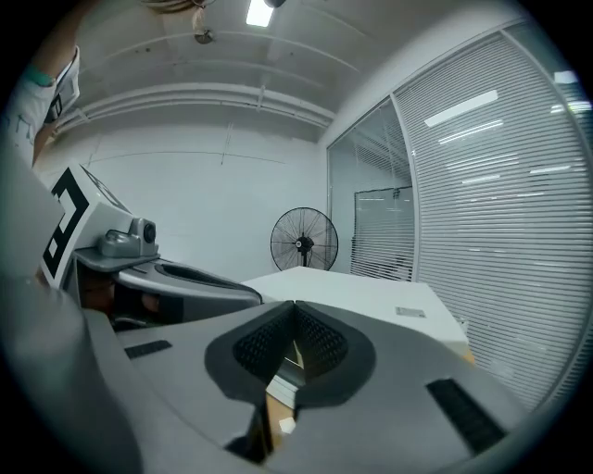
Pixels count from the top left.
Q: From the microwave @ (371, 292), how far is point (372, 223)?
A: 0.987 m
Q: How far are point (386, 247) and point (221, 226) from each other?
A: 1.735 m
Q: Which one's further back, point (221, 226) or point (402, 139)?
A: point (221, 226)
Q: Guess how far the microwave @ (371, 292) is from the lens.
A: 0.287 m
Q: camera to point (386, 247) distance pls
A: 0.974 m
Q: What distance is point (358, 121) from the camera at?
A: 1.158 m
